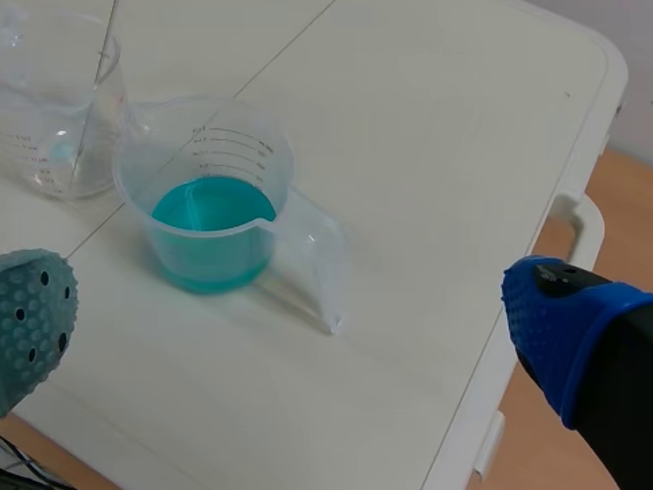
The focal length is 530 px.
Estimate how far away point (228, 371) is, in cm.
31.2
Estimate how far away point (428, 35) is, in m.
0.492
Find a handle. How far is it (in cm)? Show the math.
Location: (580, 213)
Endpoints: (568, 195), (594, 265)
Size in pixels = √((594 − 568)² + (265 − 195)²) = 75 px
Actual size ≈ 5.7 cm
Depth = focal length × actual size ÷ size in pixels = 530 × 5.7 ÷ 75 = 40.3 cm
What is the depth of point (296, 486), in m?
0.285
